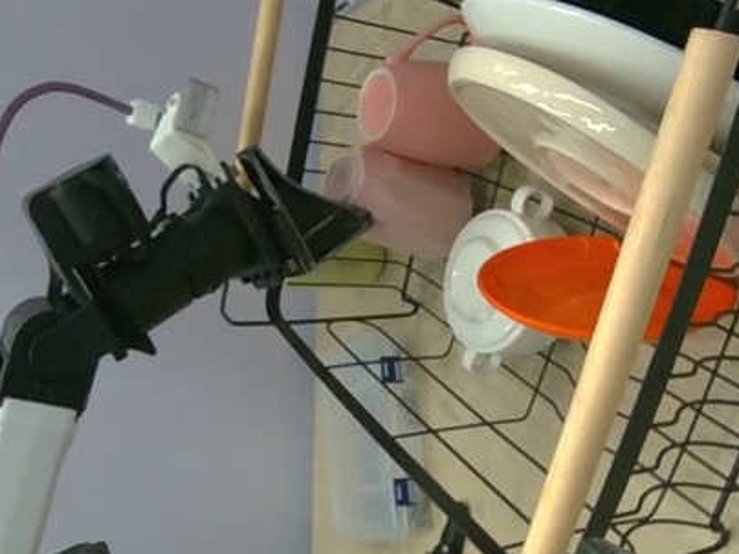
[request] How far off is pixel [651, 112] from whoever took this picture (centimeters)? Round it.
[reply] 37 centimeters
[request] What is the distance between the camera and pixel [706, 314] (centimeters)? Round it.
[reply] 47 centimeters
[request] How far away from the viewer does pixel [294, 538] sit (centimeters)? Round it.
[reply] 100 centimeters
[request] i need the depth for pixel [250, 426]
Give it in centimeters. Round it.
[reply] 97 centimeters
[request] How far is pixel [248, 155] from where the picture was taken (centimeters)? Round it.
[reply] 57 centimeters
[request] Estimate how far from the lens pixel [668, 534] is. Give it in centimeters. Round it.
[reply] 52 centimeters
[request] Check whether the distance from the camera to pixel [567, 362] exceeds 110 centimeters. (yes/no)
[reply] No
